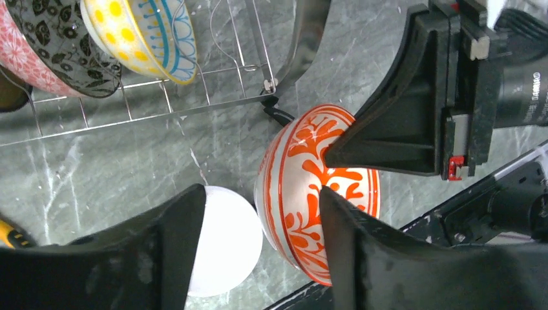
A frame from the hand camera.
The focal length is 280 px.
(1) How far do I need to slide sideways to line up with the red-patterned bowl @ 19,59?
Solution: left 16.0 cm
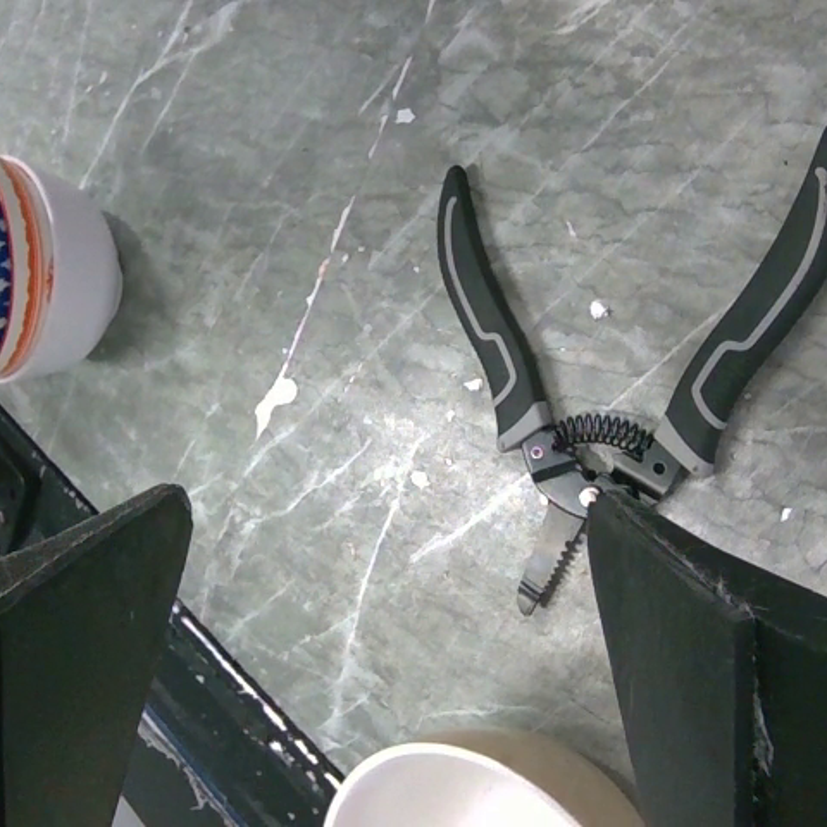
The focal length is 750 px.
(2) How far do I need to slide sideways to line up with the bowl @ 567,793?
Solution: right 4.8 cm
